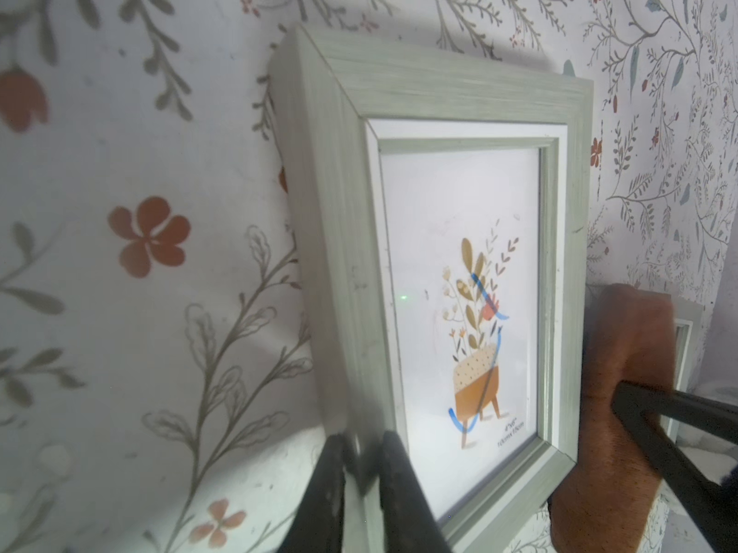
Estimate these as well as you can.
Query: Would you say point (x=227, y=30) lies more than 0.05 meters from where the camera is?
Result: yep
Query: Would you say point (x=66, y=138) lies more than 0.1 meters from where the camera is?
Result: nope
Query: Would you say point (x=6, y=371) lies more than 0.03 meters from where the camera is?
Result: yep
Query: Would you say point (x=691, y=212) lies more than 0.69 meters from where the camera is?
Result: nope
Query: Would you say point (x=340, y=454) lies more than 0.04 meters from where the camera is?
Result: yep
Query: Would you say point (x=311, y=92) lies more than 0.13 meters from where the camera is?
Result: nope
